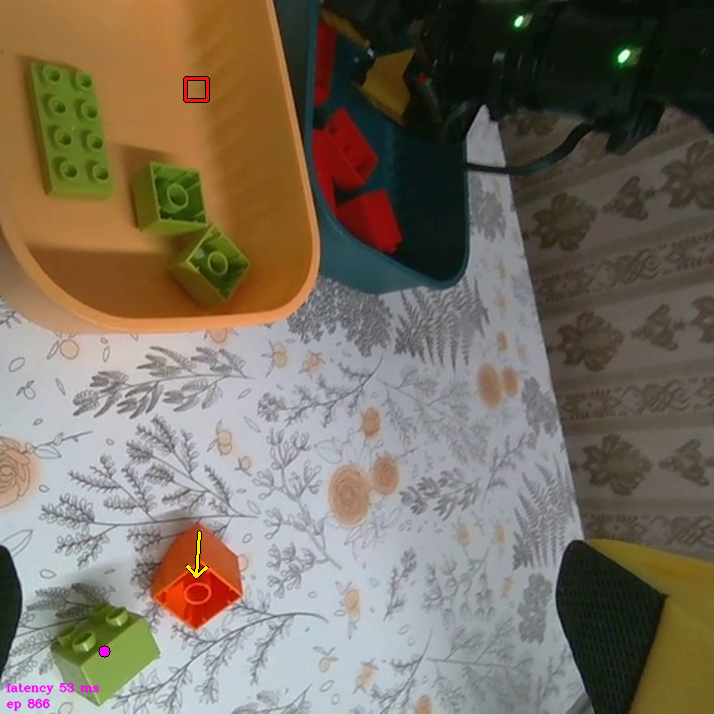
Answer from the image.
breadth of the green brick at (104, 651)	4.2cm
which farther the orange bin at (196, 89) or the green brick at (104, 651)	The orange bin
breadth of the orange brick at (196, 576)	4.2cm
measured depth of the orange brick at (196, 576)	27.7cm
